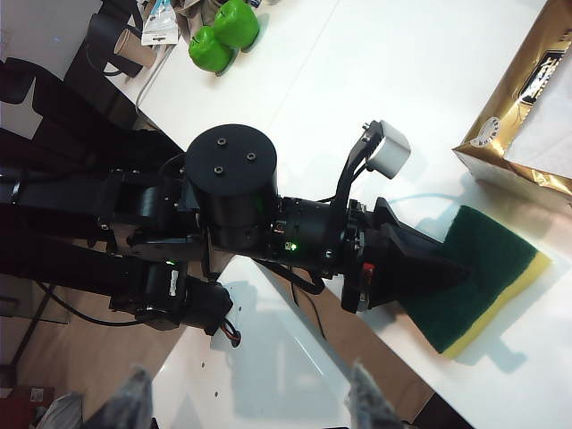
the sponge at (x=451, y=315) left-right relation to gripper: Right.
forward distance from fingertips along the tool axis to the sponge at (x=451, y=315): 16.0 cm.
required lateral move for the cardboard box at (x=501, y=127): Right.
the cardboard box at (x=501, y=127) distance along gripper axis: 21.5 cm.
